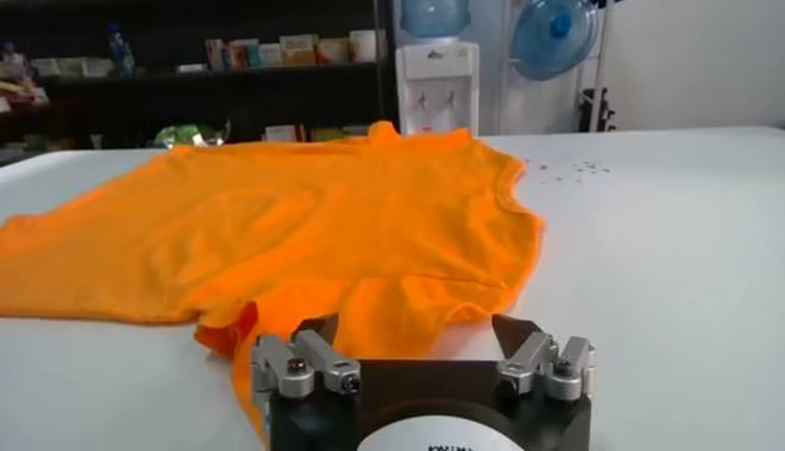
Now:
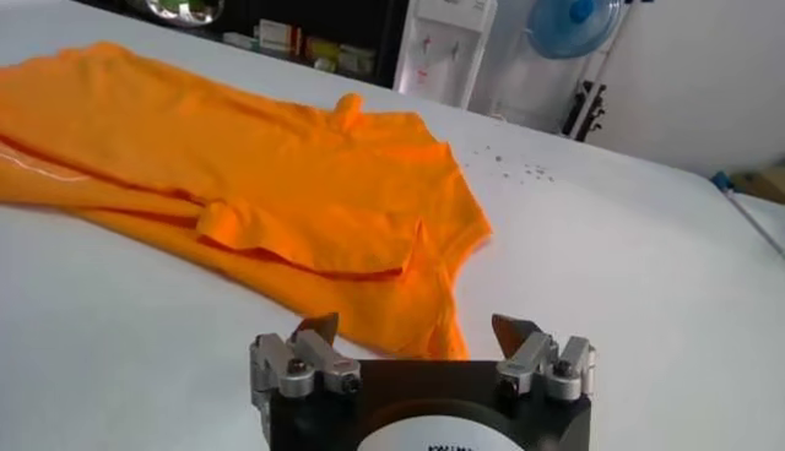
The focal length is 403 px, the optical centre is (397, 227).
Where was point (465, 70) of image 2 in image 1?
[466, 114]
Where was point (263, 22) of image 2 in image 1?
[268, 129]
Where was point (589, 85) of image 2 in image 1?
[590, 92]
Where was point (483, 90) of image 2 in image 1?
[487, 127]
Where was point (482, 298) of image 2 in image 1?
[599, 301]
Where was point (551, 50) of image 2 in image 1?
[542, 71]
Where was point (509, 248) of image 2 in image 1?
[600, 244]
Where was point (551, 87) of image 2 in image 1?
[552, 106]
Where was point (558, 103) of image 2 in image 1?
[563, 121]
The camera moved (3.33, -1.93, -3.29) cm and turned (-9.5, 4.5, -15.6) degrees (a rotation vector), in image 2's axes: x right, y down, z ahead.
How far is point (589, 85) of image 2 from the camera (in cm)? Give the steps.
In image 1: (590, 92)
Lens distortion: small
Without the rotation = (590, 92) rotated by (9.5, -4.5, 15.6) degrees = (601, 76)
Parallax in x = 601 - 589 = 12 px
Pixels from centre = 601 - 397 = 204 px
Depth = (focal length * move right - pixels from centre * move ahead) / parallax = (403 * 3.33 - 204 * (-3.29)) / 12 = (1341.99 - (-671.16)) / 12 = 2013.15 / 12 = 167.8 cm
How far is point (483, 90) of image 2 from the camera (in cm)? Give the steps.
In image 1: (487, 127)
Lens distortion: small
Without the rotation = (487, 127) rotated by (9.5, -4.5, 15.6) degrees = (492, 81)
Parallax in x = 492 - 483 = 9 px, too small to triangulate
Depth ≈ 187.8 cm
